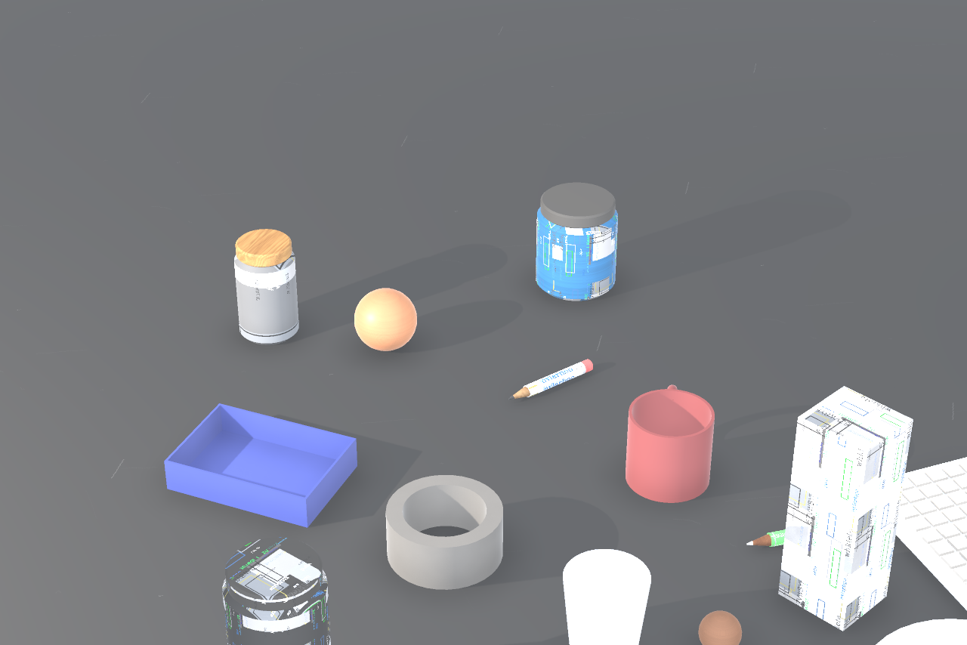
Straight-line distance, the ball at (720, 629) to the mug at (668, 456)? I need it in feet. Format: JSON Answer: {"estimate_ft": 0.7}
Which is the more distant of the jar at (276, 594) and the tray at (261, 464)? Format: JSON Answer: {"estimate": "tray"}
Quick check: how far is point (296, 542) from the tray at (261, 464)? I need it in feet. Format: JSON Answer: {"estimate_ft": 1.1}
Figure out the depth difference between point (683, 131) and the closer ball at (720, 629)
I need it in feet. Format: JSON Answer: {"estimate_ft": 2.8}
